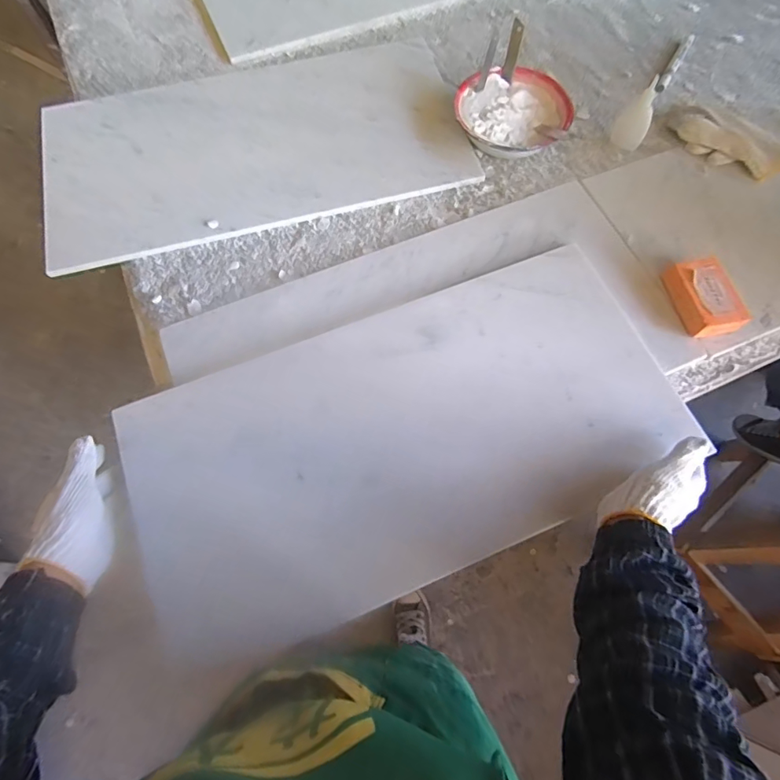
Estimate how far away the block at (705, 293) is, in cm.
56.7
